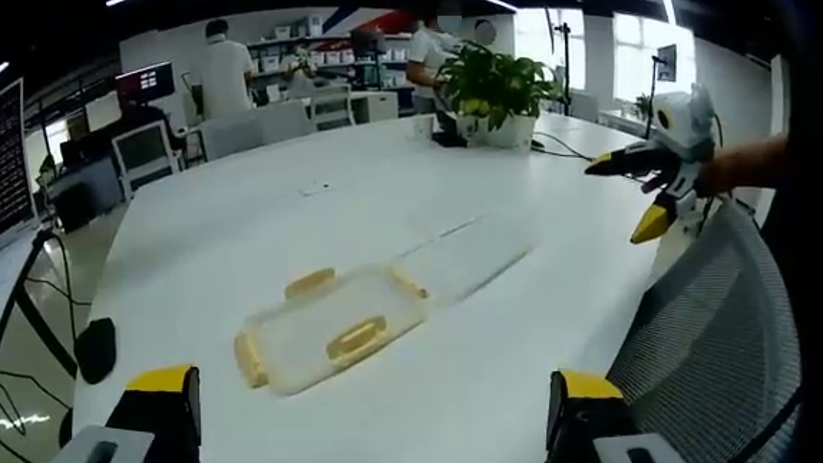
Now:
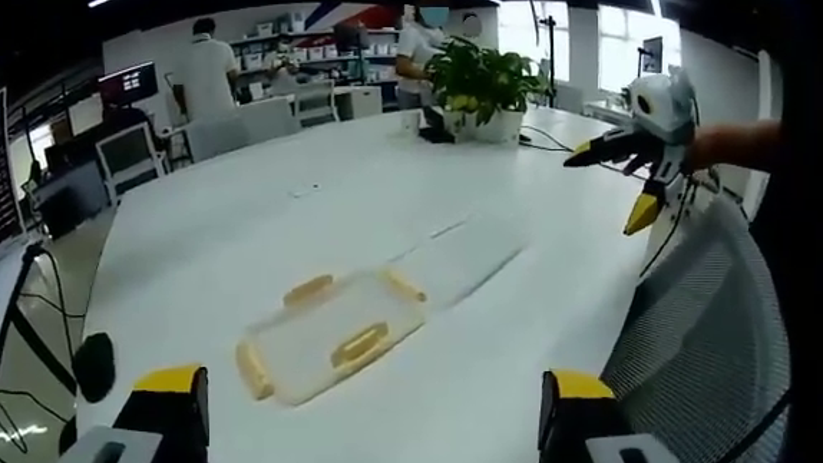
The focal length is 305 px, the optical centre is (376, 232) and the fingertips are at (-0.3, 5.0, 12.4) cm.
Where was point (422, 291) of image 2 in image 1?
[424, 288]
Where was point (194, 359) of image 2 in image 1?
[191, 352]
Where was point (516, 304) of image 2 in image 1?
[521, 305]
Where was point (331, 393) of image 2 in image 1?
[328, 384]
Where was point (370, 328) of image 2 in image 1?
[368, 322]
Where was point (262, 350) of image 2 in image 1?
[260, 340]
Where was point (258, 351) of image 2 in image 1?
[256, 341]
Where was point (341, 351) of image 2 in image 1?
[338, 343]
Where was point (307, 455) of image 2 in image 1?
[297, 444]
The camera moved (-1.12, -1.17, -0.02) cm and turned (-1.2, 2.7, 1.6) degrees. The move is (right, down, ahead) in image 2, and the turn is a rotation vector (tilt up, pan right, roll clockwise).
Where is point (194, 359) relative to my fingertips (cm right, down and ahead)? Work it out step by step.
In image 1: (191, 352)
Lens distortion: too large to triangulate
Depth by eye: about 26.1 cm
Right of the camera: about -19.4 cm
Down from the camera: about 13.5 cm
From the fingertips = (right, down, depth) - fingertips = (-19.4, 13.5, 26.1) - (-0.3, 5.0, 12.4) = (-19.1, 8.5, 13.7) cm
If I closed now, would that point be between the fingertips? no
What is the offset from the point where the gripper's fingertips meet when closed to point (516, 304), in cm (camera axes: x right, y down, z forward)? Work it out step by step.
In image 1: (521, 305)
Lens distortion: too large to triangulate
Depth by eye: about 30.7 cm
Right of the camera: about 15.7 cm
Down from the camera: about 8.0 cm
From the fingertips = (right, down, depth) - fingertips = (15.7, 8.0, 30.7) - (-0.3, 5.0, 12.4) = (16.0, 3.0, 18.3) cm
If I closed now, would that point be between the fingertips? no
